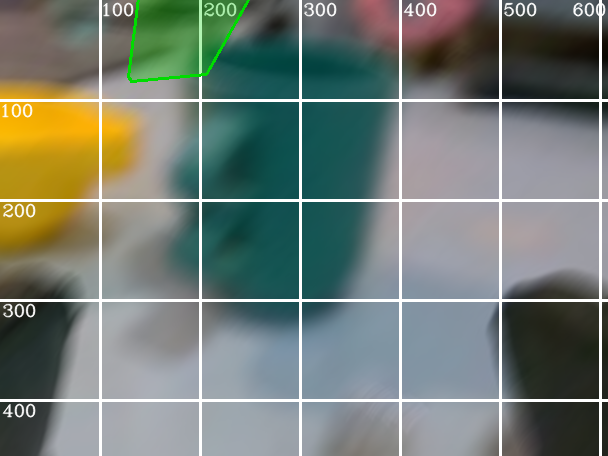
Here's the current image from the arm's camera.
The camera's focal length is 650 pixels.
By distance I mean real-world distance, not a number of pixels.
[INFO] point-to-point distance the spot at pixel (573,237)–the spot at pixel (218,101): 229mm
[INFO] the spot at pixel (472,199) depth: 397mm
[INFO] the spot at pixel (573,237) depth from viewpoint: 360mm
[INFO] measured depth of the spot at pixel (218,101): 213mm
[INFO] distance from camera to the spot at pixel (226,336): 244mm
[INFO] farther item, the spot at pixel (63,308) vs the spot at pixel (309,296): the spot at pixel (309,296)
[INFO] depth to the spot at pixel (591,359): 80mm
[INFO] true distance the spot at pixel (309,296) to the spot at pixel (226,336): 35mm
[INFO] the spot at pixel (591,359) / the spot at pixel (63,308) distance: 70mm
